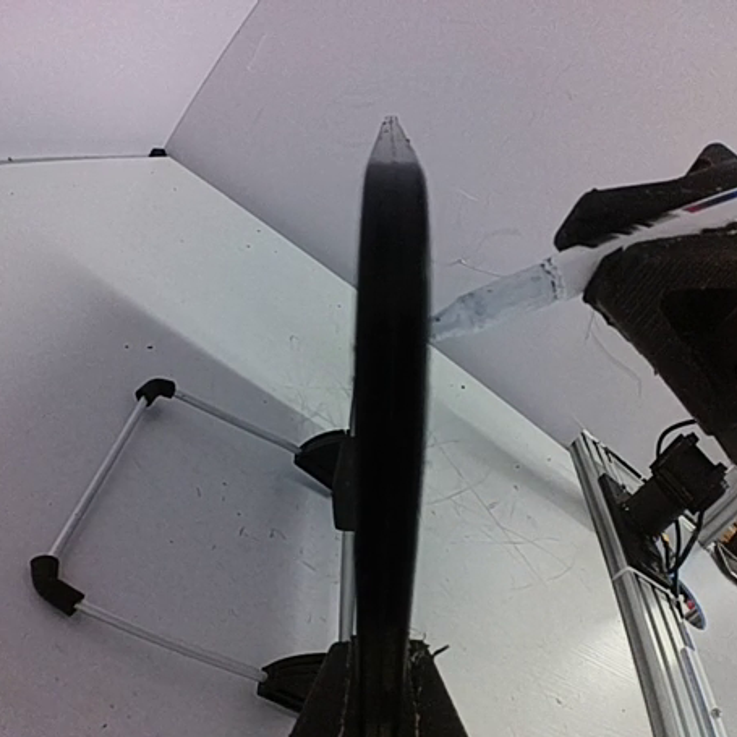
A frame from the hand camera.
Seen from the hand camera, aiming at the marker calls for a shift up.
Moving straight along its axis, the tool tip reaches the level of the marker after 4.8 cm.
In the photo, the marker is found to the right of the gripper.
